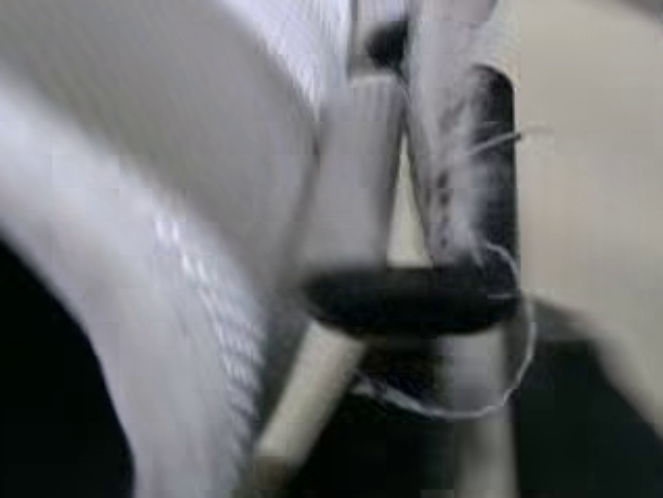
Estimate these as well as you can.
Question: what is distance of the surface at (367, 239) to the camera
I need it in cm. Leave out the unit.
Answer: 6.3

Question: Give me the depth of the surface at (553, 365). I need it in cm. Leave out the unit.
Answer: 7.2

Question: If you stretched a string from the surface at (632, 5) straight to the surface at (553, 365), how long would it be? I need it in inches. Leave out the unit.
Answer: 8.0

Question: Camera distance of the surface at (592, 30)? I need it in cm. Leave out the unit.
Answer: 22.6

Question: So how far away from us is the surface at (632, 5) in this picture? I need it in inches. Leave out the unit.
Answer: 9.5

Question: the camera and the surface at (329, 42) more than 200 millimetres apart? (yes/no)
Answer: no

